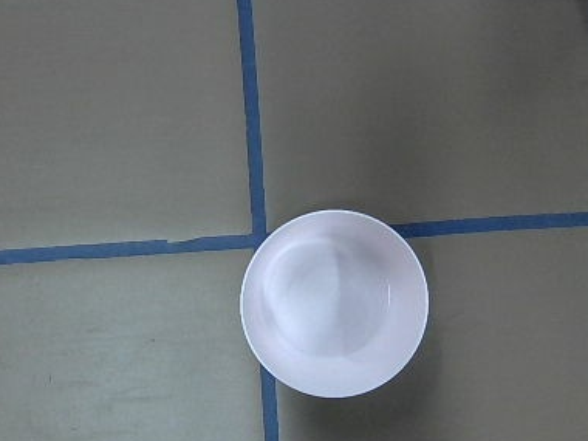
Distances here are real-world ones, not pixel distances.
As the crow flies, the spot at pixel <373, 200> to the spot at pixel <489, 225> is 0.082m.
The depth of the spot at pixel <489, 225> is 0.501m.
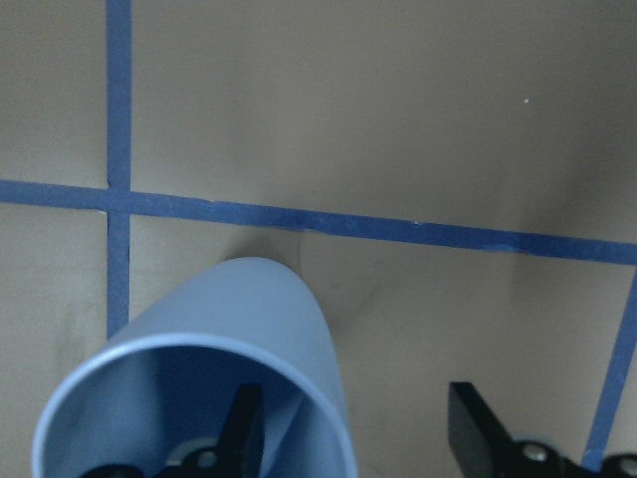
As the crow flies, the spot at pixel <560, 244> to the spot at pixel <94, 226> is 0.205m.
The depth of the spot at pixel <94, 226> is 0.202m.
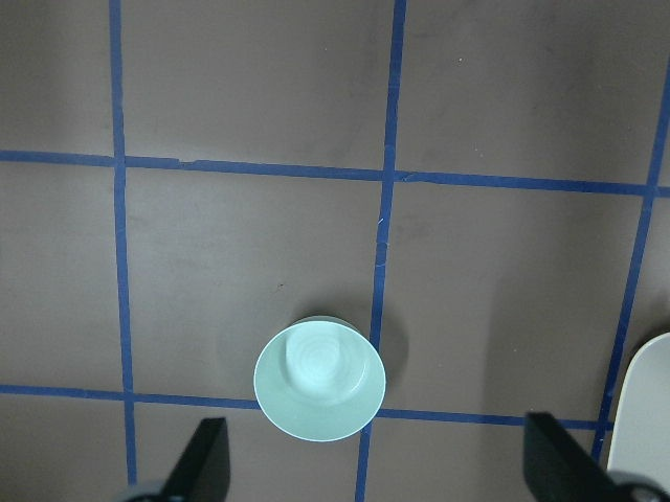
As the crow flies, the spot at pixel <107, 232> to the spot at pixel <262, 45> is 0.223m.
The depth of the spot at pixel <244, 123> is 0.432m.
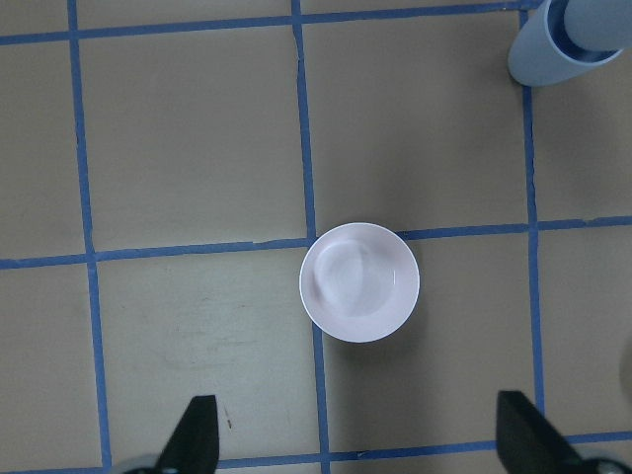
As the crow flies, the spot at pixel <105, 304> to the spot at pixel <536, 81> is 0.508m.
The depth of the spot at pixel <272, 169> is 0.494m.
